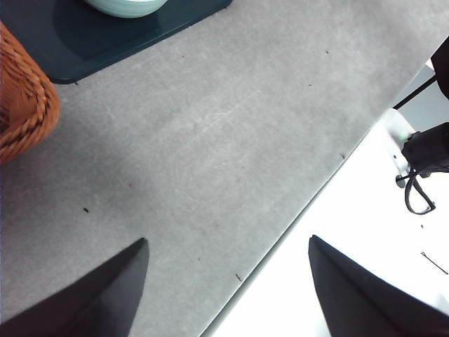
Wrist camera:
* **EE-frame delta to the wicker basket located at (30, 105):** Left 14.6 centimetres / up 3.2 centimetres / forward 13.0 centimetres
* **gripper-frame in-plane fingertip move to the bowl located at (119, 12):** Left 11.3 centimetres / up 10.6 centimetres
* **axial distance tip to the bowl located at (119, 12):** 25.6 centimetres
